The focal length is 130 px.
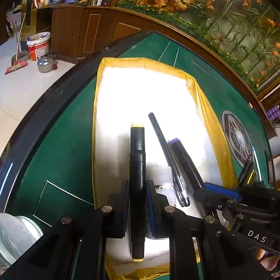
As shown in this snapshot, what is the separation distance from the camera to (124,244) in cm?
10.5

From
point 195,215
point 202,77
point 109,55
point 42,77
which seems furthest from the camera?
point 42,77

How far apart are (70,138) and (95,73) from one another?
0.128 metres

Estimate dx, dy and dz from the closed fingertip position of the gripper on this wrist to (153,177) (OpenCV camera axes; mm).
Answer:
(18, -3, 9)

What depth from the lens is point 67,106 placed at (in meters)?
0.158

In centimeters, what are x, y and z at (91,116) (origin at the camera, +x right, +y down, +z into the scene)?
(-6.5, -3.2, 16.7)

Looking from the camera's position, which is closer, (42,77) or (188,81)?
(188,81)

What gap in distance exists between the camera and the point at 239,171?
244 millimetres

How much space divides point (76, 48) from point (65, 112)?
1409 millimetres

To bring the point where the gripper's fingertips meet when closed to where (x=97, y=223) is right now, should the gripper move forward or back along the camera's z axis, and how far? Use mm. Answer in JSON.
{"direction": "back", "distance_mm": 65}

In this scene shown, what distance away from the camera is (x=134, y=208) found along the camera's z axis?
107mm

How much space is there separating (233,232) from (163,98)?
0.222 meters

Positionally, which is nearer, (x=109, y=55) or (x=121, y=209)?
(x=121, y=209)

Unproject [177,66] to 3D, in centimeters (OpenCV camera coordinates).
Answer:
(11.0, -21.8, 33.5)

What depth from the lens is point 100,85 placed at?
0.615ft

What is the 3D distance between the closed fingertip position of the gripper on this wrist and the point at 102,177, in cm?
3.8

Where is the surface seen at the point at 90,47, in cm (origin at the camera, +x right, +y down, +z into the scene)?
(-51.9, -101.2, 108.9)

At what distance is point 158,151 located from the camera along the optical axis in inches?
6.87

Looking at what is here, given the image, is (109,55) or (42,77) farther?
(42,77)

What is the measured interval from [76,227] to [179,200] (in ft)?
0.430

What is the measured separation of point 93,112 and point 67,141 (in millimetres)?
49

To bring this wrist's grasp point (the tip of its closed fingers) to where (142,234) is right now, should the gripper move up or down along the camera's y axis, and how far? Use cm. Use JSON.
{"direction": "down", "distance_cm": 4.6}

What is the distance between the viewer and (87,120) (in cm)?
16.2

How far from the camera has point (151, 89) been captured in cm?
22.7

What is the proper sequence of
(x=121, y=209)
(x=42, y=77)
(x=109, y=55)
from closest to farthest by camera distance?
1. (x=121, y=209)
2. (x=109, y=55)
3. (x=42, y=77)

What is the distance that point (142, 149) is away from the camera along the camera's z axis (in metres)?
0.117

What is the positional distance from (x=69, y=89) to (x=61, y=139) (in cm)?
8.1
